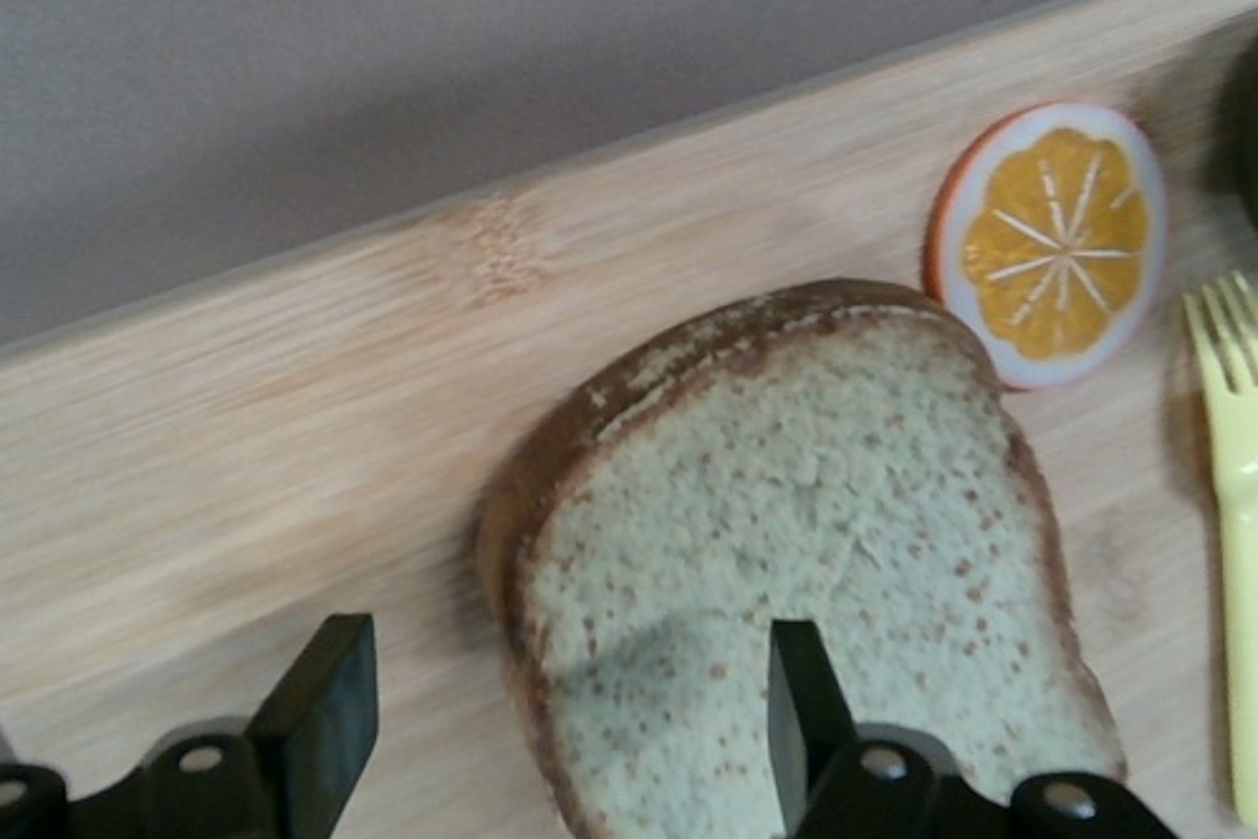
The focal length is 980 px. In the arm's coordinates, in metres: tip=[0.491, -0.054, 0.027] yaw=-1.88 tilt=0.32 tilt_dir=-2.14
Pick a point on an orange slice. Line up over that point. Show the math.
Orange slice: at (1049, 228)
Going straight down, the gripper lands at: (577, 663)
Gap right in the picture ≈ 0.102 m
Gap up in the picture ≈ 0.067 m
Picture right, in the arm's axes = (cos(yaw), sin(yaw)) = (cos(-1.88), sin(-1.88)) = (-0.304, -0.953)
Picture up, in the arm's axes = (-sin(yaw), cos(yaw)) = (0.953, -0.304)
Move = gap right × picture right + gap up × picture up = 0.102 × (-0.304, -0.953) + 0.067 × (0.953, -0.304) = (0.033, -0.118) m
Target = tip + move = (0.491, -0.054) + (0.033, -0.118) = (0.524, -0.172) m
Length of the move = √(0.033² + (-0.118)²) = 0.123 m
Lined up before moving (within 0.02 m)? 0.123 ≥ 0.02, so no
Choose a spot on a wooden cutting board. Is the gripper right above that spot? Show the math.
Wooden cutting board: at (127, 506)
Going straight down, the gripper lands at: (577, 663)
Gap right in the picture ≈ -0.068 m
Gap up in the picture ≈ 0.031 m
Picture right, in the arm's axes = (cos(yaw), sin(yaw)) = (cos(-1.88), sin(-1.88)) = (-0.304, -0.953)
Picture up, in the arm's axes = (-sin(yaw), cos(yaw)) = (0.953, -0.304)
Move = gap right × picture right + gap up × picture up = -0.068 × (-0.304, -0.953) + 0.031 × (0.953, -0.304) = (0.050, 0.055) m
Target = tip + move = (0.491, -0.054) + (0.050, 0.055) = (0.541, 0.001) m
Length of the move = √(0.050² + 0.055²) = 0.074 m
Lined up (within 0.02 m)? 0.074 ≥ 0.02, so no
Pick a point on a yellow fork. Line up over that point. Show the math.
Yellow fork: at (1251, 392)
Going straight down, the gripper lands at: (577, 663)
Gap right in the picture ≈ 0.154 m
Gap up in the picture ≈ 0.029 m
Picture right, in the arm's axes = (cos(yaw), sin(yaw)) = (cos(-1.88), sin(-1.88)) = (-0.304, -0.953)
Picture up, in the arm's axes = (-sin(yaw), cos(yaw)) = (0.953, -0.304)
Move = gap right × picture right + gap up × picture up = 0.154 × (-0.304, -0.953) + 0.029 × (0.953, -0.304) = (-0.019, -0.156) m
Target = tip + move = (0.491, -0.054) + (-0.019, -0.156) = (0.472, -0.210) m
Length of the move = √((-0.019)² + (-0.156)²) = 0.157 m
Lined up before moving (within 0.02 m)? 0.157 ≥ 0.02, so no
